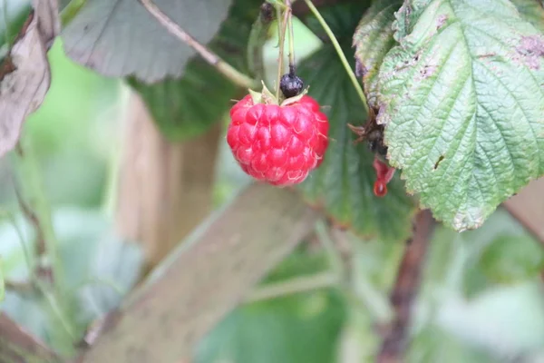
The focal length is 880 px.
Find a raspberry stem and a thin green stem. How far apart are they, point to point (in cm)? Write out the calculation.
Raspberry stem: at (281, 44), depth: about 16.7 cm
Thin green stem: at (43, 230), depth: about 23.5 cm
Difference in the image plane: about 7.4 cm
Depth difference = 23.5 - 16.7 = 6.8 cm
Straight-line distance = sqrt(difference in the image plane^2 + depth difference^2) = sqrt(7.4^2 + 6.8^2) = 10.0 cm
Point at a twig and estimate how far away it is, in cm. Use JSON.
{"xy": [293, 287], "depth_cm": 28.8}
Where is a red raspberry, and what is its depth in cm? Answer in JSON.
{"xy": [278, 139], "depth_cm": 17.0}
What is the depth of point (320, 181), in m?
0.211
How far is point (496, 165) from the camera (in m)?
0.169
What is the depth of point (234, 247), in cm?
23.5
